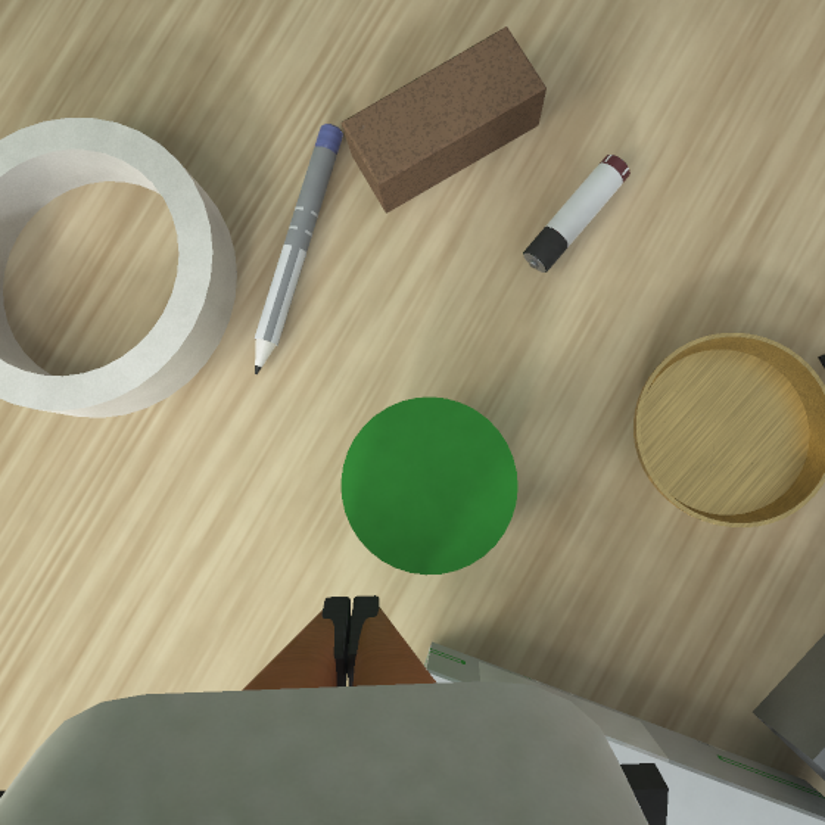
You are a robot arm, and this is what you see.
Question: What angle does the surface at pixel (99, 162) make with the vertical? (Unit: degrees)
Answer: 0

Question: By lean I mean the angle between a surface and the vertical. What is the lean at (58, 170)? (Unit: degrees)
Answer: 0

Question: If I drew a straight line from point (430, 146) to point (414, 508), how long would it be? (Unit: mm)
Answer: 123

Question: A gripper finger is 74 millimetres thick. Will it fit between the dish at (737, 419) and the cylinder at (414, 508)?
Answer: no

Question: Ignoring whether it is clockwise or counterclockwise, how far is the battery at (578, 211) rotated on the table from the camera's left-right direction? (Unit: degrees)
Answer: 49

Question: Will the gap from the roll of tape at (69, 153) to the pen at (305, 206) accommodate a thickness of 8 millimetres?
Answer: yes

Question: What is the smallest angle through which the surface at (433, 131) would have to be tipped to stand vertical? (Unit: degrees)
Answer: 90

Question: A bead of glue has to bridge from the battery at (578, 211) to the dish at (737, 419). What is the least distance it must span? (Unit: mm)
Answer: 48

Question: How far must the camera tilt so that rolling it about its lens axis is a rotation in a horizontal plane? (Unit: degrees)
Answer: 7

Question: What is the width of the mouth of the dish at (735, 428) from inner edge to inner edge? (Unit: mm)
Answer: 58

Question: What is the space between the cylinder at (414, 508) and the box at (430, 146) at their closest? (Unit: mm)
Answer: 76

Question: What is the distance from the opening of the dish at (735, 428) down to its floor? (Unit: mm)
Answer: 10

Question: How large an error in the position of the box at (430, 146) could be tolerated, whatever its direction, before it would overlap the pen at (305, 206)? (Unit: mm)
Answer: 4

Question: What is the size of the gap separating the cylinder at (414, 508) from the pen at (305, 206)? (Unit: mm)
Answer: 52

